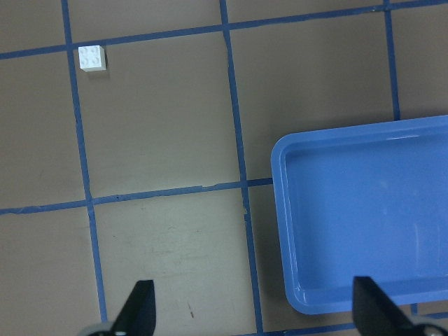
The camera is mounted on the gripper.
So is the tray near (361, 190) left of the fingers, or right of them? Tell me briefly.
Right, as far as I can tell.
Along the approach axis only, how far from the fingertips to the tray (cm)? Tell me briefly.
Roughly 33.7 cm.
